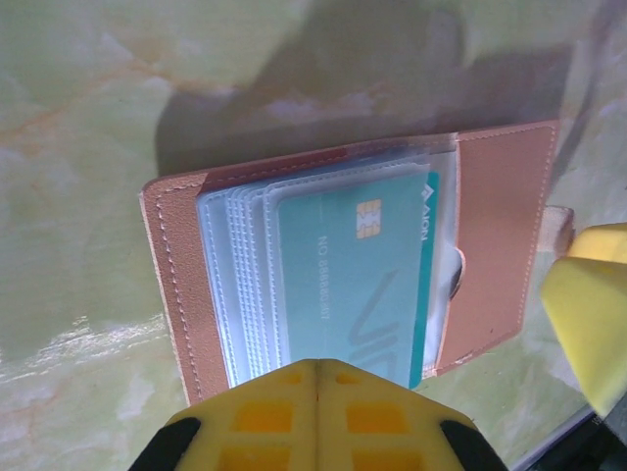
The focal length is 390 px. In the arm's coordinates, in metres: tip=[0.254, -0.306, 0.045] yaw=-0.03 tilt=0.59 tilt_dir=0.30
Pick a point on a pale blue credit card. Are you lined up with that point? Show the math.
Pale blue credit card: pixel (351, 240)
Where the gripper would land: (291, 329)
Error right in the image ≈ 0.018 m
Error up in the image ≈ 0.023 m
Image right, in the arm's axes = (cos(yaw), sin(yaw)) = (cos(-0.03), sin(-0.03)) = (1.000, -0.030)
Image up, in the arm's axes = (-sin(yaw), cos(yaw)) = (0.030, 1.000)
Move = error right * image right + error up * image up = 0.018 * (1.000, -0.030) + 0.023 * (0.030, 1.000) = (0.019, 0.022) m
New position = tip + move = (0.254, -0.306) + (0.019, 0.022) = (0.273, -0.284) m
Distance to move = sqrt(0.019^2 + 0.022^2) = 0.029 m
Lined up (within 0.02 m)? 0.029 >= 0.02, so no
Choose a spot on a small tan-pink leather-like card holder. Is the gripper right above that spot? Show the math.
Small tan-pink leather-like card holder: pixel (504, 162)
Where the gripper would land: (291, 329)
Error right in the image ≈ 0.096 m
Error up in the image ≈ 0.038 m
Image right, in the arm's axes = (cos(yaw), sin(yaw)) = (cos(-0.03), sin(-0.03)) = (1.000, -0.030)
Image up, in the arm's axes = (-sin(yaw), cos(yaw)) = (0.030, 1.000)
Move = error right * image right + error up * image up = 0.096 * (1.000, -0.030) + 0.038 * (0.030, 1.000) = (0.097, 0.035) m
New position = tip + move = (0.254, -0.306) + (0.097, 0.035) = (0.351, -0.271) m
Distance to move = sqrt(0.097^2 + 0.035^2) = 0.103 m
Lined up (within 0.02 m)? 0.103 >= 0.02, so no
